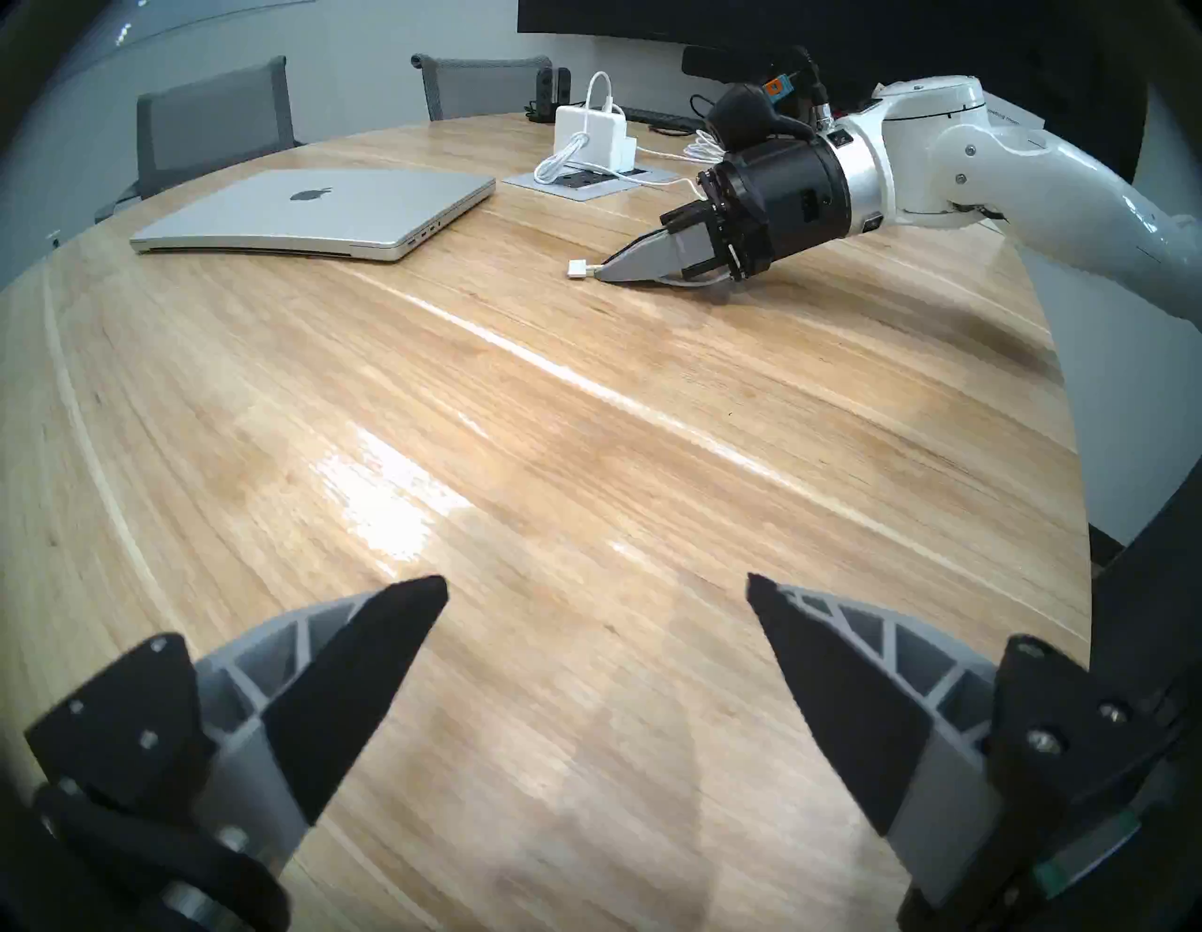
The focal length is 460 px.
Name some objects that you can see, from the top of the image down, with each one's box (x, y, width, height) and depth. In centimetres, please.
- gray mesh chair: [411, 54, 141, 67], 96.4 cm
- white charging cable: [533, 71, 172, 129], 49.1 cm
- white power adapter: [554, 105, 83, 67], 54.0 cm
- white charging cable: [638, 130, 88, 35], 78.4 cm
- silver laptop: [130, 169, 365, 92], 35.4 cm

